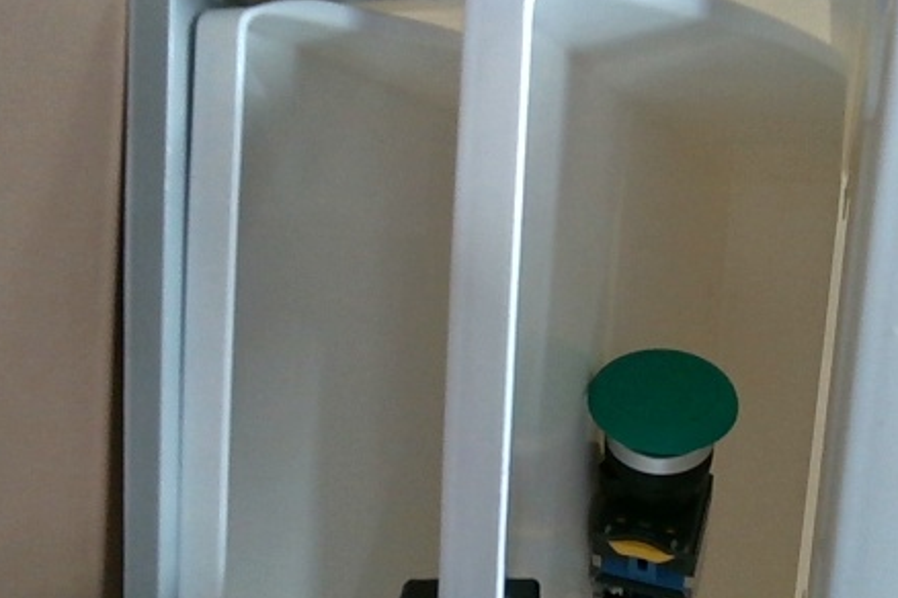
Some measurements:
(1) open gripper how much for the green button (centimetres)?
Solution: 3.8
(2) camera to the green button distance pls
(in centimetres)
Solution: 20.5
